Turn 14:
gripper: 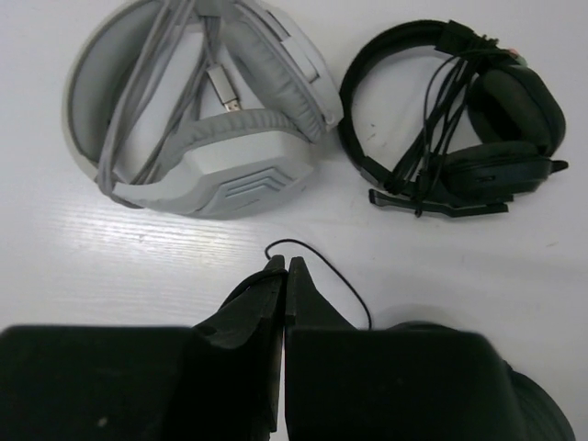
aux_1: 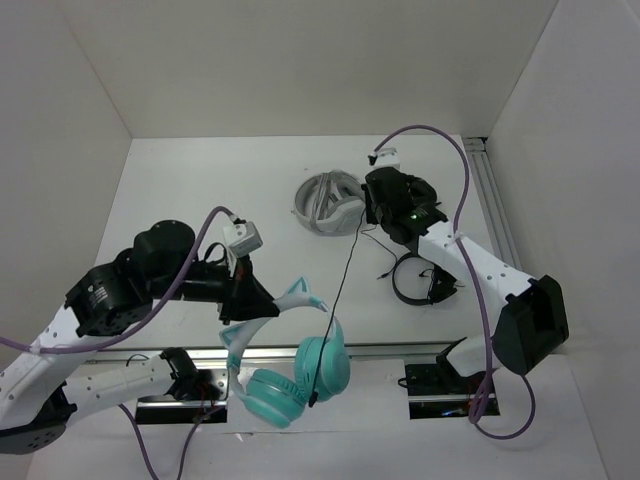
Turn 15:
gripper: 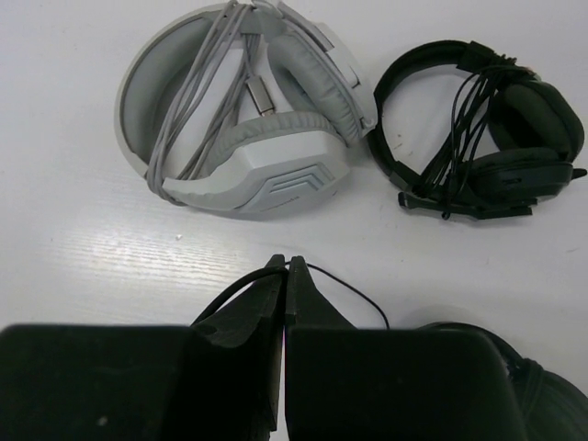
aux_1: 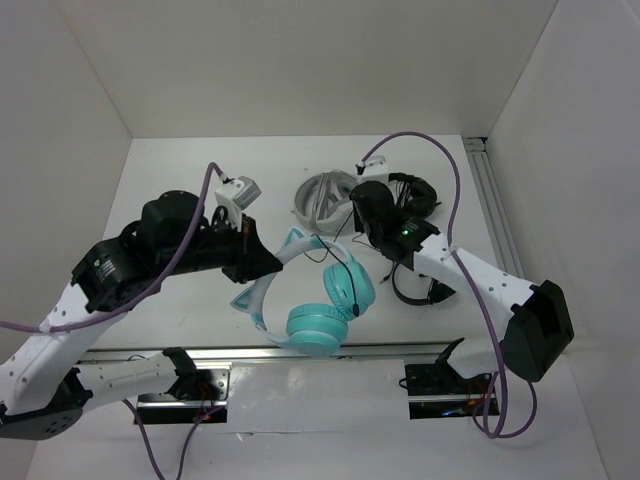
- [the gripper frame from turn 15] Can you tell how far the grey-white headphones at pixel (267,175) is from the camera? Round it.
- About 26 centimeters.
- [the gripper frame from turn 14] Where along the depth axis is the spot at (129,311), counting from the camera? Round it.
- Roughly 32 centimeters.
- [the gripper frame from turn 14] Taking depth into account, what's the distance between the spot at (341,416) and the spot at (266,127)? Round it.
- Roughly 23 centimeters.
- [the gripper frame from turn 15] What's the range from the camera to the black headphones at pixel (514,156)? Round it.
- Somewhere near 29 centimeters.
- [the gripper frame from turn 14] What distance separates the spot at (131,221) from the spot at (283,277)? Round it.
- approx 26 centimeters
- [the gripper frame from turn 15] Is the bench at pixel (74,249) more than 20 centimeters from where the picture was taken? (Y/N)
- Y
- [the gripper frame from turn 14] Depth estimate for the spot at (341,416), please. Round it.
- 3 centimeters, roughly.
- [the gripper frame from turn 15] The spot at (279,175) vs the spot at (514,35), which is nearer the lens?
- The spot at (279,175) is closer to the camera.
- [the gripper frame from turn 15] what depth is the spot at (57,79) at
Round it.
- Maybe 36 centimeters.
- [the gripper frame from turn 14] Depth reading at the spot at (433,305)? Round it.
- It's 33 centimeters away.
